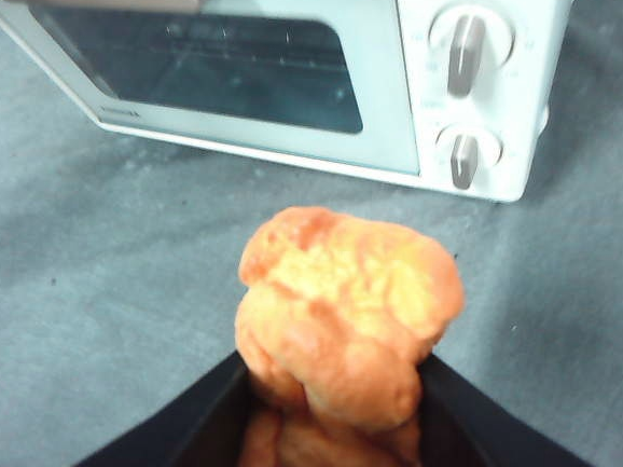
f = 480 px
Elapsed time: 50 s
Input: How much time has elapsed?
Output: 50 seconds have elapsed.
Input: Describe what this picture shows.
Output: A lumpy orange-yellow item that looks like bread sits between two dark gripper fingers, above a dark grey surface with a white toaster oven at the top of the view.
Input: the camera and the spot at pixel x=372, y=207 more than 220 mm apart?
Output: yes
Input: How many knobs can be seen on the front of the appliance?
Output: There are two knobs.
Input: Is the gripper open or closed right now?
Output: The gripper is partly open, with its dark fingers on either side of a lumpy orange item.
